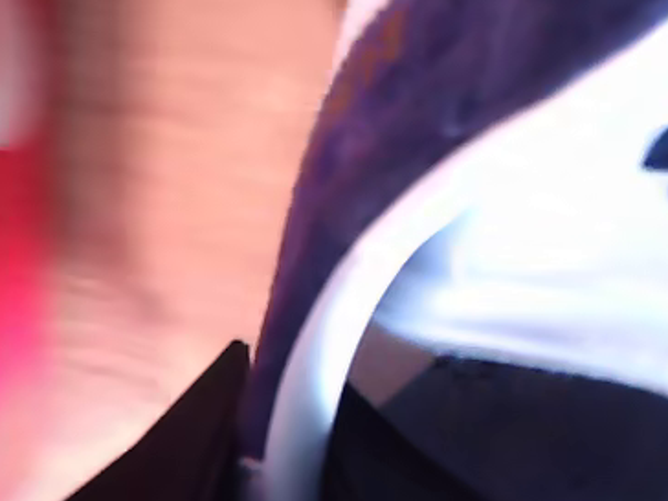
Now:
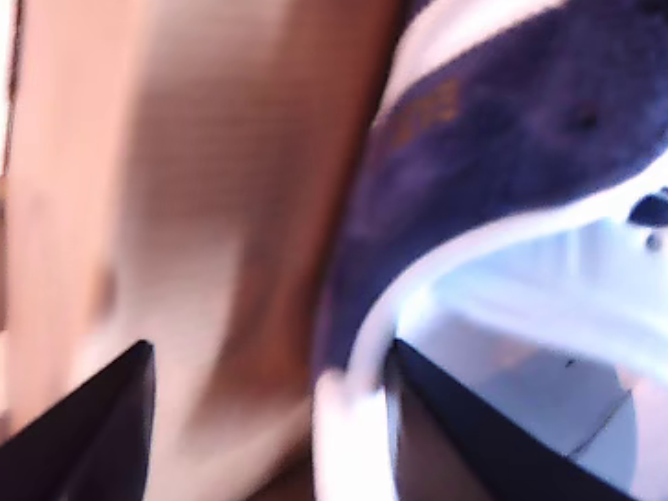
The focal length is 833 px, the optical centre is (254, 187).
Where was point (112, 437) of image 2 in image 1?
on the gripper
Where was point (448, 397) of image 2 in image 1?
on the gripper
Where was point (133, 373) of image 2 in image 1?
on the gripper
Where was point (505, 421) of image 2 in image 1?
on the gripper
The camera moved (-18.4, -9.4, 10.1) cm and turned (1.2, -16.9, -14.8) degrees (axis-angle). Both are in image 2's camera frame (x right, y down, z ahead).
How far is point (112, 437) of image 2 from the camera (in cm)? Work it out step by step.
In image 1: it moves with the camera, so can't triangulate
Estimated depth ≈ 10.4 cm
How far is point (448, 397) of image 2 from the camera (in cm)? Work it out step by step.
In image 1: it moves with the camera, so can't triangulate
Estimated depth ≈ 10.8 cm
